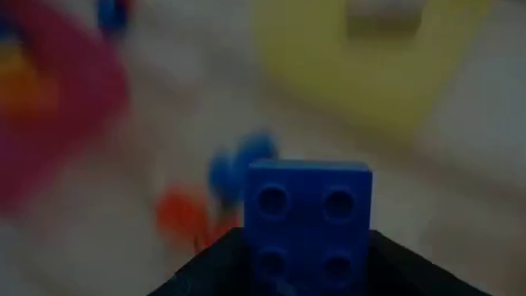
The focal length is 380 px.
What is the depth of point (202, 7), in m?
0.439
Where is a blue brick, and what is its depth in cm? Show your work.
Pixel: (306, 197)
Endpoints: (251, 271), (364, 271)
Span in pixels = 364 - 251 = 113 px
True span ≈ 2.9 cm
Depth = focal length * true span / span in pixels = 380 * 2.9 / 113 = 9.8 cm
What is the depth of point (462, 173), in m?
0.324
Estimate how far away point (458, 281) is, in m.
0.072
